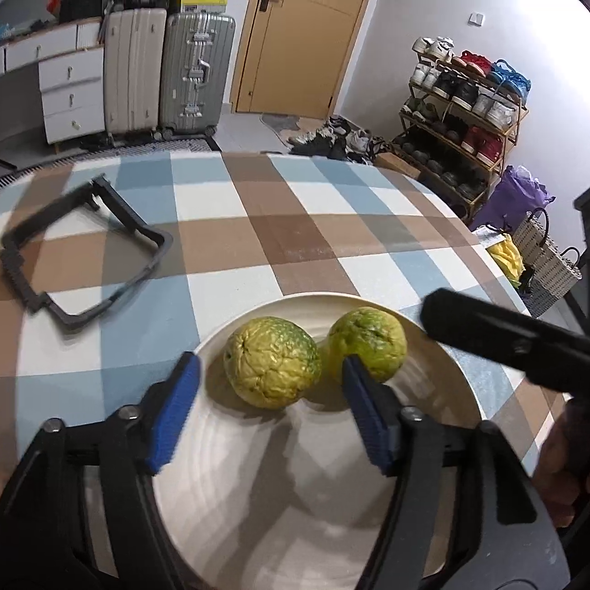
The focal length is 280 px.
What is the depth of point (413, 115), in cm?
120.6
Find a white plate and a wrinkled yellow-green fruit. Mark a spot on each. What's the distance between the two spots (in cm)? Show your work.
White plate: pixel (269, 499), depth ≈ 11.0 cm
Wrinkled yellow-green fruit: pixel (272, 361), depth ≈ 11.9 cm
Offset across the image ≈ 7.4 cm
Depth offset = 11.9 - 11.0 = 0.9 cm
Distance = sqrt(offset across the image^2 + depth offset^2) = sqrt(7.4^2 + 0.9^2) = 7.5 cm
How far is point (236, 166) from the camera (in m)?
0.31
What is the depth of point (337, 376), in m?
0.14
